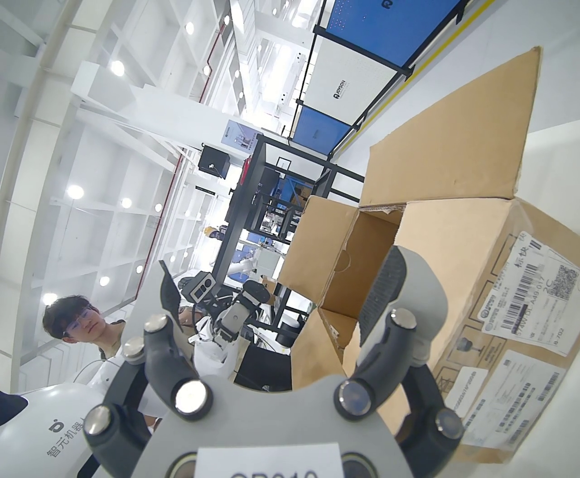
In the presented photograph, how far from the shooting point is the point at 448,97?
22.8 cm

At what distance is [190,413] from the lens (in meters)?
0.054

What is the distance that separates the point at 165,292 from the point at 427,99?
2.407m

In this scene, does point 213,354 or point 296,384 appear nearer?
point 296,384

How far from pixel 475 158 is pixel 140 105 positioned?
14.850 ft

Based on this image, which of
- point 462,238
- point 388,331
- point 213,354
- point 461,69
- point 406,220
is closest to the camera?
point 388,331

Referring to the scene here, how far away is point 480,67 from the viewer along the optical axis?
4.105ft

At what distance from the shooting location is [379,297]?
8.2 cm

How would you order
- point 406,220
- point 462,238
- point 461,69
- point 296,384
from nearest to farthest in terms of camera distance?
1. point 462,238
2. point 406,220
3. point 296,384
4. point 461,69

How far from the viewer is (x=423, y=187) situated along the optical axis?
24.9cm

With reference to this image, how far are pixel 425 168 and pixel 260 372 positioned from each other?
1.032 metres

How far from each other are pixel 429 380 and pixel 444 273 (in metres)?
0.144

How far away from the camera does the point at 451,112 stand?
0.722 feet

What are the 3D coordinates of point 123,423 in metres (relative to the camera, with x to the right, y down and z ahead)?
(-0.048, 0.055, 0.062)

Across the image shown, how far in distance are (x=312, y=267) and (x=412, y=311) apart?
0.430 m

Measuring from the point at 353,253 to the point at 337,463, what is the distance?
441 millimetres

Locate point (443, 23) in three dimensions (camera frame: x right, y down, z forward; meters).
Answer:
(1.413, -1.930, 1.690)

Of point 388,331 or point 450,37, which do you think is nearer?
point 388,331

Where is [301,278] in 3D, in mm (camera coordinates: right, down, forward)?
(39, 92, 511)

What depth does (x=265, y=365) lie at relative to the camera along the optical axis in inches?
39.63

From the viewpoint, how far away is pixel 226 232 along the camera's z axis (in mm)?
926

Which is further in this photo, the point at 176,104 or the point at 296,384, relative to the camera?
the point at 176,104

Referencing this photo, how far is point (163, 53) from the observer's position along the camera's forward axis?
355.2 cm
